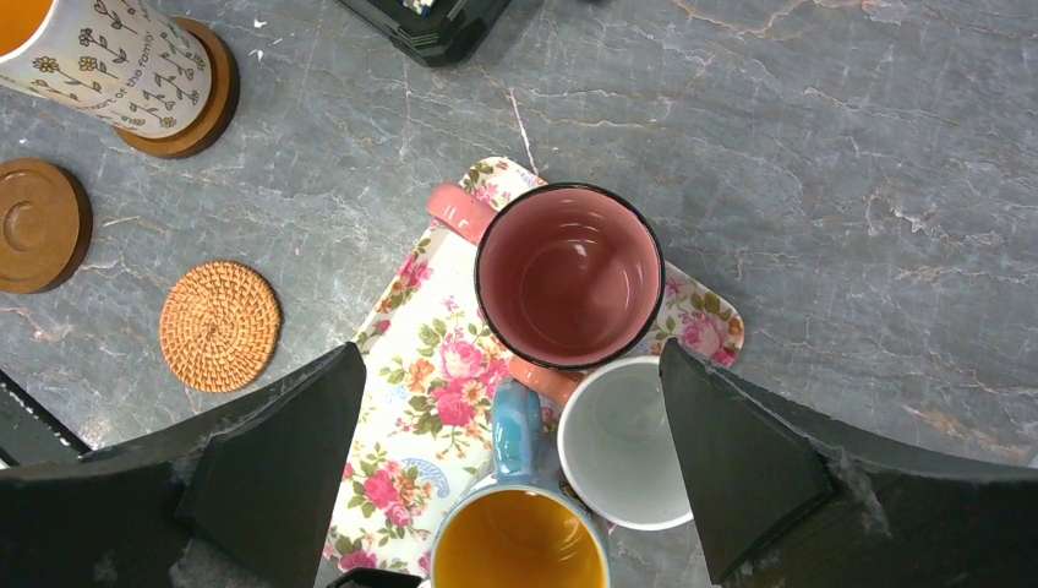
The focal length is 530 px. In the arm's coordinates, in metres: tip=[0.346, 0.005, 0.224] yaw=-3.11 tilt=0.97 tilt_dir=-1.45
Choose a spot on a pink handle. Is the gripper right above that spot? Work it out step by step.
Pink handle: at (466, 214)
Spot straight below the gripper: (542, 347)
Gap right in the image: about -0.035 m
Gap up in the image: about 0.064 m
Image right, in the arm's axes = (cos(yaw), sin(yaw)) = (cos(-3.11), sin(-3.11)) = (-1.000, -0.032)
Image up, in the arm's axes = (-sin(yaw), cos(yaw)) = (0.032, -1.000)
Move = gap right * image right + gap up * image up = -0.035 * (-1.000, -0.032) + 0.064 * (0.032, -1.000) = (0.037, -0.063) m
New position = tip + move = (0.346, 0.005) + (0.037, -0.063) = (0.383, -0.058) m
Distance to move = sqrt(0.037^2 + (-0.063)^2) = 0.073 m
Lined up (within 0.02 m)? 0.073 >= 0.02, so no
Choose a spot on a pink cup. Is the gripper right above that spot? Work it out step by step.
Pink cup: at (567, 254)
Spot straight below the gripper: (542, 347)
Gap right in the image: about 0.009 m
Gap up in the image: about 0.061 m
Image right, in the arm's axes = (cos(yaw), sin(yaw)) = (cos(-3.11), sin(-3.11)) = (-1.000, -0.032)
Image up, in the arm's axes = (-sin(yaw), cos(yaw)) = (0.032, -1.000)
Move = gap right * image right + gap up * image up = 0.009 * (-1.000, -0.032) + 0.061 * (0.032, -1.000) = (-0.007, -0.061) m
New position = tip + move = (0.346, 0.005) + (-0.007, -0.061) = (0.339, -0.056) m
Distance to move = sqrt((-0.007)^2 + (-0.061)^2) = 0.061 m
Lined up (within 0.02 m)? 0.061 >= 0.02, so no
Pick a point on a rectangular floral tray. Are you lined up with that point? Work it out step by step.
Rectangular floral tray: at (433, 354)
Spot straight below the gripper: (542, 347)
Gap right in the image: about -0.084 m
Gap up in the image: about -0.007 m
Image right, in the arm's axes = (cos(yaw), sin(yaw)) = (cos(-3.11), sin(-3.11)) = (-1.000, -0.032)
Image up, in the arm's axes = (-sin(yaw), cos(yaw)) = (0.032, -1.000)
Move = gap right * image right + gap up * image up = -0.084 * (-1.000, -0.032) + (-0.007) * (0.032, -1.000) = (0.084, 0.010) m
New position = tip + move = (0.346, 0.005) + (0.084, 0.010) = (0.430, 0.015) m
Distance to move = sqrt(0.084^2 + 0.010^2) = 0.085 m
Lined up (within 0.02 m)? 0.085 >= 0.02, so no
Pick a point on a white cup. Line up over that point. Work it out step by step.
White cup: at (617, 452)
Spot straight below the gripper: (542, 347)
Gap right in the image: about 0.040 m
Gap up in the image: about -0.065 m
Image right, in the arm's axes = (cos(yaw), sin(yaw)) = (cos(-3.11), sin(-3.11)) = (-1.000, -0.032)
Image up, in the arm's axes = (-sin(yaw), cos(yaw)) = (0.032, -1.000)
Move = gap right * image right + gap up * image up = 0.040 * (-1.000, -0.032) + (-0.065) * (0.032, -1.000) = (-0.042, 0.064) m
New position = tip + move = (0.346, 0.005) + (-0.042, 0.064) = (0.304, 0.069) m
Distance to move = sqrt((-0.042)^2 + 0.064^2) = 0.077 m
Already lined up (within 0.02 m)? 0.077 >= 0.02, so no
